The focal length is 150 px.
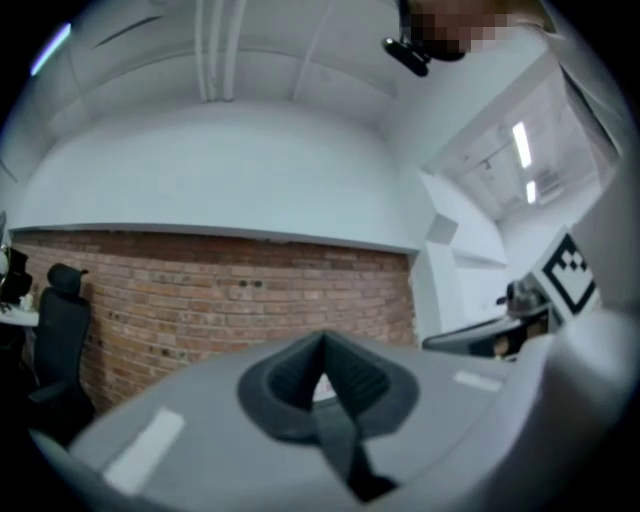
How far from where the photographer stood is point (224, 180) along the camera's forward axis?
25.06 inches

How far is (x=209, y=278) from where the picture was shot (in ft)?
2.002

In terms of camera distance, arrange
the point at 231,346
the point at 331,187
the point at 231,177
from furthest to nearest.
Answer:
1. the point at 331,187
2. the point at 231,177
3. the point at 231,346

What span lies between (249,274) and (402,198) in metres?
1.236

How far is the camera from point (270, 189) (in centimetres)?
70.9

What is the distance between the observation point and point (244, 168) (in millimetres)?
695

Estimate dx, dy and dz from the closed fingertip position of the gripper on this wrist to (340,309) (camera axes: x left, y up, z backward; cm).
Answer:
(-9.3, -23.5, -67.6)

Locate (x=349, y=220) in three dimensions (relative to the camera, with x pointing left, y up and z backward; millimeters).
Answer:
(-154, 202, -820)

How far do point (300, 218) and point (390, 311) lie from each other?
0.790 metres

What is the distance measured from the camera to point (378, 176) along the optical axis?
1.078 metres

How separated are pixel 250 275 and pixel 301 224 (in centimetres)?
35.0

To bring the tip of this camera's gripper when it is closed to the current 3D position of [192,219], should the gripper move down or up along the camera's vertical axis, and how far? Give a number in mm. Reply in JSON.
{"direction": "up", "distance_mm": 217}

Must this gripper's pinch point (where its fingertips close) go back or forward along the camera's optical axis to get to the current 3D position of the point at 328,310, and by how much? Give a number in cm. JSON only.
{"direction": "forward", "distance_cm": 65.2}

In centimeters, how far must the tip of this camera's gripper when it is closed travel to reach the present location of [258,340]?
66.3

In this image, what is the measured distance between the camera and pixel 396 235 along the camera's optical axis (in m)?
0.928

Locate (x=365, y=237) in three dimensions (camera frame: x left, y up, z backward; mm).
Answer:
(-246, 107, -823)

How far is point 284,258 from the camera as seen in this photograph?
769mm

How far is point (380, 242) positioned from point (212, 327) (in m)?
0.977

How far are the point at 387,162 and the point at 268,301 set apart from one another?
1521 mm

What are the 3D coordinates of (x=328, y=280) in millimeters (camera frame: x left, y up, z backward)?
(-36, -132, -814)

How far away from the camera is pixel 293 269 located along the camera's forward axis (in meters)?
0.768

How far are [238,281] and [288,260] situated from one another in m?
0.269

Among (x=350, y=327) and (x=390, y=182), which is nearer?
(x=350, y=327)

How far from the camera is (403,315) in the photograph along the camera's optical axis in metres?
0.920

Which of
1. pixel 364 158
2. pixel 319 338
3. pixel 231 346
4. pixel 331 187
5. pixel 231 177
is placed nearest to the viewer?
pixel 319 338

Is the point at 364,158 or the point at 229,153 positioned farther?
the point at 364,158

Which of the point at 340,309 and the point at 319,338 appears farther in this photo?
the point at 340,309
